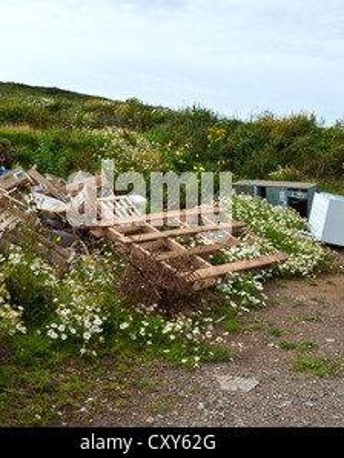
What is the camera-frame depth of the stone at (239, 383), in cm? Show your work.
Opposite edges: (215, 379), (258, 384)
Actual size across the line of sight ~ 37.8 cm
Size in the image = sqrt((258 - 215)**2 + (384 - 379)**2) = 43 px
Focal length ~ 420 px
Depth = focal length * actual size / size in the image = 420 * 37.8 / 43 = 369.2 cm
